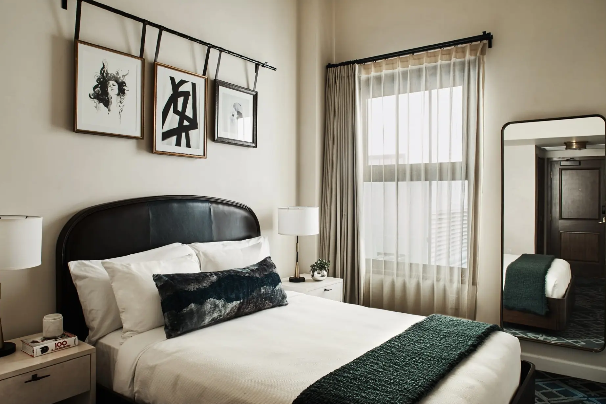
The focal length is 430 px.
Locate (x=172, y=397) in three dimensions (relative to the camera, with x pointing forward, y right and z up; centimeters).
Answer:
(178, -55, -82)

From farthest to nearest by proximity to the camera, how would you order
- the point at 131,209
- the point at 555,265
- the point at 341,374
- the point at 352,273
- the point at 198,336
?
the point at 352,273 → the point at 555,265 → the point at 131,209 → the point at 198,336 → the point at 341,374

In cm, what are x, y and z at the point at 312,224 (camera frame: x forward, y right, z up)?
(355, 8, -19)

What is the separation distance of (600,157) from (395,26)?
199 cm

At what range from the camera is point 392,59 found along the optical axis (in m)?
3.77

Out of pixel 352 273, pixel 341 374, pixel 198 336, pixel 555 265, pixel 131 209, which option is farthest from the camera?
pixel 352 273

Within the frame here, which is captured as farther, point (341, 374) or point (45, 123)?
point (45, 123)

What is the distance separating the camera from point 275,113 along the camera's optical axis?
3.79m

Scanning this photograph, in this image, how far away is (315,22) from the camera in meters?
3.97

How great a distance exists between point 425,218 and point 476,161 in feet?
2.04

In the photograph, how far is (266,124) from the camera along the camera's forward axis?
369cm

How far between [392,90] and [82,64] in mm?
2479

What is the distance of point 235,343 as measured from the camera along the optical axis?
2.00m

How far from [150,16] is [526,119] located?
2765mm

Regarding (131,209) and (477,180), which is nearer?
(131,209)

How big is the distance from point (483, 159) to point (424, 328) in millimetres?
1703

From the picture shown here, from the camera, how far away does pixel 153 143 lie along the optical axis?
108 inches

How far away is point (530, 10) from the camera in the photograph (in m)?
3.18

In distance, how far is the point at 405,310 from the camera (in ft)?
12.1

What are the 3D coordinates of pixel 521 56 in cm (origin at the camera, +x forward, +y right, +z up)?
(321, 166, 110)

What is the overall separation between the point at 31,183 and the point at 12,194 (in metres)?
0.10

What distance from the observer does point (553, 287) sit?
3.04 meters
